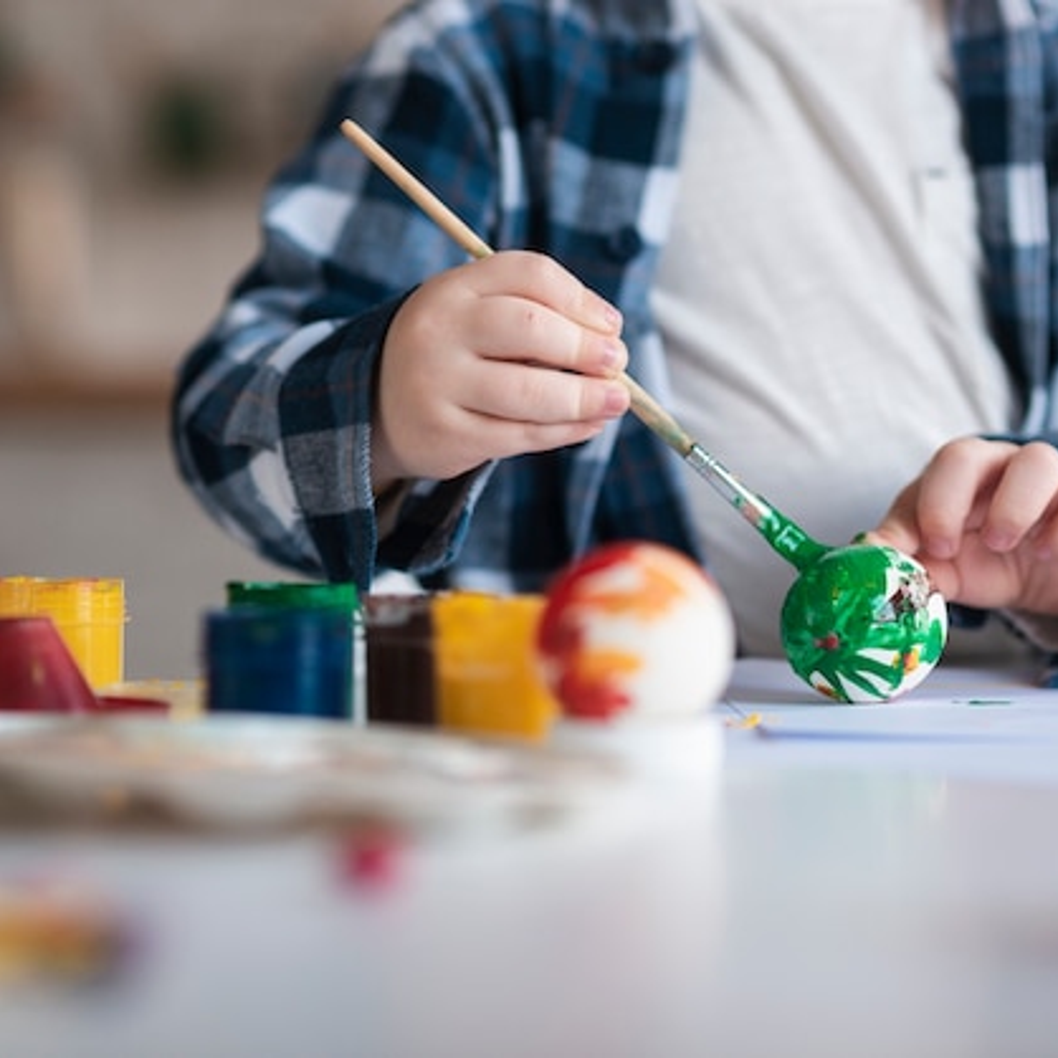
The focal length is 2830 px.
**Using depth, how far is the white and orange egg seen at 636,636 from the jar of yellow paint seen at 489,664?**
5.4cm.

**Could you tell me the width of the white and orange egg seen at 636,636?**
4.3cm.

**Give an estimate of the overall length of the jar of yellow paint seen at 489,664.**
3.5cm.

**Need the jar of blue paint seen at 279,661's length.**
3.4cm.

